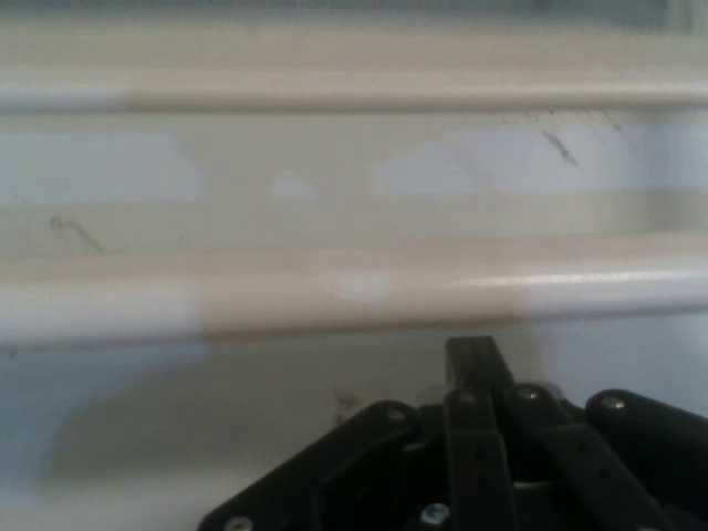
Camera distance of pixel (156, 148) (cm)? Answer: Approx. 29.7 cm.
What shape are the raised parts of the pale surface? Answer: They are long, straight ridges with rounded edges.
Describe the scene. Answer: A pale cream or off-white surface with long horizontal ridges fills most of the view, with patches of light and a few brownish marks on it. A black mechanical gripper with visible screws reaches in from the bottom right.
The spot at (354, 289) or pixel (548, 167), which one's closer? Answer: The spot at (354, 289).
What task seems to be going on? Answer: Unclear; gripper near a pale ridged surface
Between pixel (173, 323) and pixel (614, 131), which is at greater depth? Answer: Pixel (614, 131).
